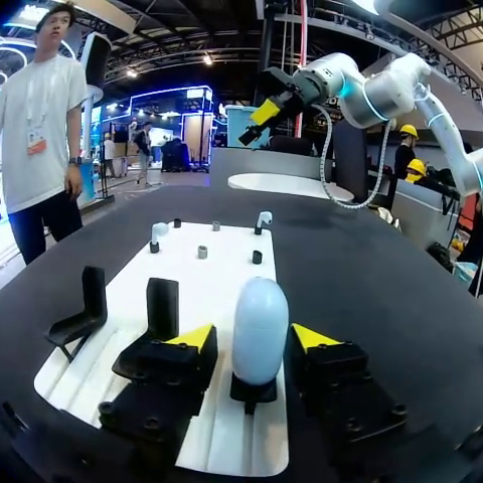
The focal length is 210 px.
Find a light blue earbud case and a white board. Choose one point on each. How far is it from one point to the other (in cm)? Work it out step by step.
Light blue earbud case: at (261, 314), depth ≈ 7.9 cm
White board: at (211, 267), depth ≈ 21.0 cm
Offset across the image ≈ 4.4 cm
Depth offset = 21.0 - 7.9 = 13.1 cm
Straight-line distance = sqrt(offset across the image^2 + depth offset^2) = sqrt(4.4^2 + 13.1^2) = 13.8 cm
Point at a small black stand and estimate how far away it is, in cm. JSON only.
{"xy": [253, 391], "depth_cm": 7.9}
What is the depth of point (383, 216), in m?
1.182
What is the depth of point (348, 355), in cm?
7.3
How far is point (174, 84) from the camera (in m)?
4.595
